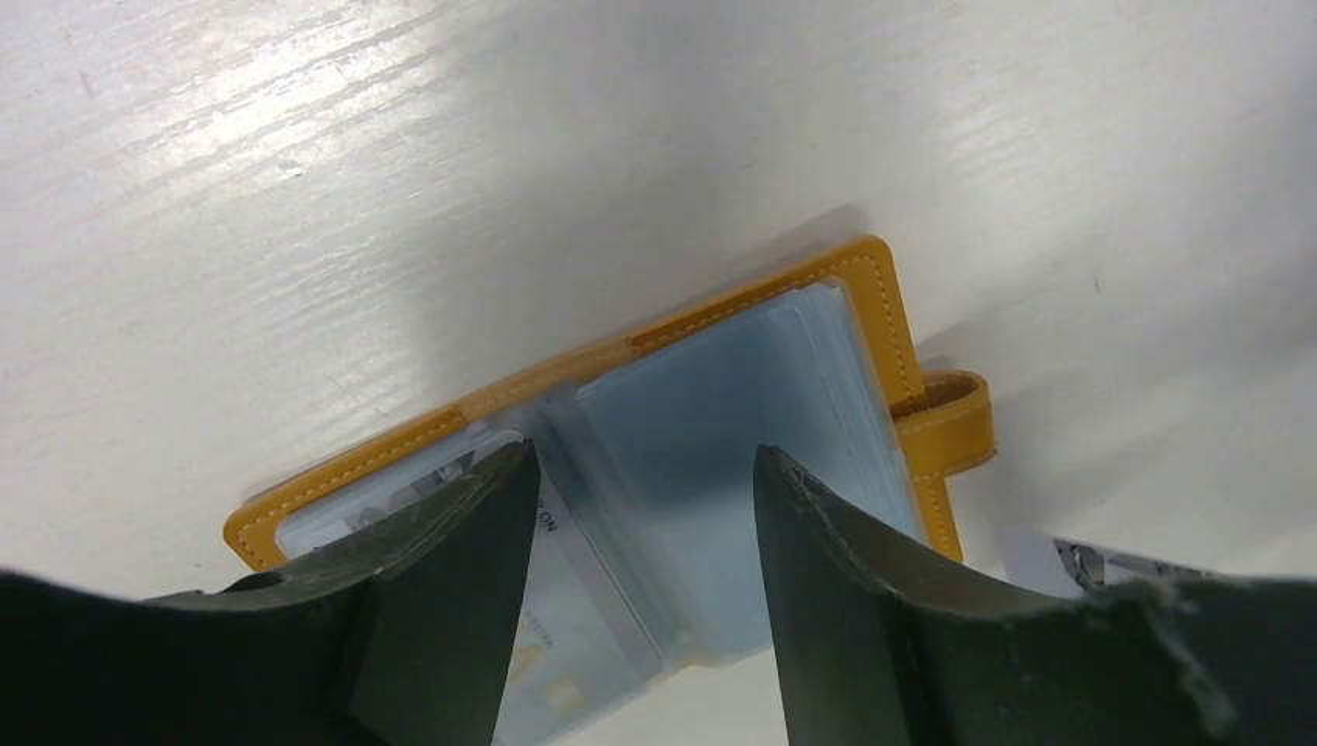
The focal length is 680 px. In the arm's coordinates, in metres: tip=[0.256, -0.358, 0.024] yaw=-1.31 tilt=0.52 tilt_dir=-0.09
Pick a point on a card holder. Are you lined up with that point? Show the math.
Card holder: at (780, 364)
Where the gripper would land: (644, 448)
Error right in the image: about 0.030 m
Error up in the image: about 0.019 m
Image right, in the arm's axes = (cos(yaw), sin(yaw)) = (cos(-1.31), sin(-1.31)) = (0.258, -0.966)
Image up, in the arm's axes = (-sin(yaw), cos(yaw)) = (0.966, 0.258)
Move = error right * image right + error up * image up = 0.030 * (0.258, -0.966) + 0.019 * (0.966, 0.258) = (0.026, -0.024) m
Target = tip + move = (0.256, -0.358) + (0.026, -0.024) = (0.282, -0.382) m
Distance to move = sqrt(0.026^2 + (-0.024)^2) = 0.035 m
Lined up (within 0.02 m)? 0.035 >= 0.02, so no
